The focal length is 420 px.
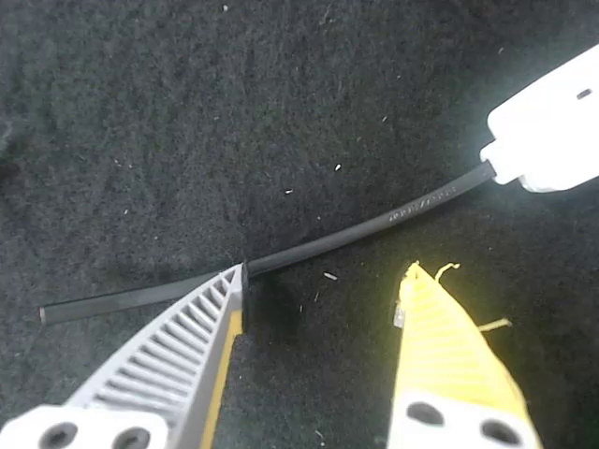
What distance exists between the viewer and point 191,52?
0.130 meters

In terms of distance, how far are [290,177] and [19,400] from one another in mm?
108

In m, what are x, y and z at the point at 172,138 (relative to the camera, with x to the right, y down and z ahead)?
(-0.035, -0.024, 0.130)

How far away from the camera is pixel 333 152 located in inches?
5.07

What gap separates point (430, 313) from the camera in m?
0.101

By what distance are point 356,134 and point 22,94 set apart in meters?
0.103

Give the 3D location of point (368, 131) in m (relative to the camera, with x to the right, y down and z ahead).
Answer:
(0.024, -0.026, 0.129)

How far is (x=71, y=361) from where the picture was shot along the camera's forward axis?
13.0 cm

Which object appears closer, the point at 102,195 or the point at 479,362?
the point at 479,362

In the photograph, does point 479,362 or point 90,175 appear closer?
point 479,362

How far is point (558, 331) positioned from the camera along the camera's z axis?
0.416 ft

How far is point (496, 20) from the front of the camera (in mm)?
128

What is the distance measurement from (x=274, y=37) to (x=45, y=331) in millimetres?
113

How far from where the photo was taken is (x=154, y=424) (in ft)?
0.229

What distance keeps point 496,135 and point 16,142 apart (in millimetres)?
143

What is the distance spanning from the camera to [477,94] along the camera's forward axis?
12.8 cm

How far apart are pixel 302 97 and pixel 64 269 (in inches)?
3.52

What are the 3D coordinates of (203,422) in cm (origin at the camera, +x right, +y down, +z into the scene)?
(-1.7, 4.0, 8.3)

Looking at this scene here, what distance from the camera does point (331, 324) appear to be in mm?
129

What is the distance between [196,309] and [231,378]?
38mm
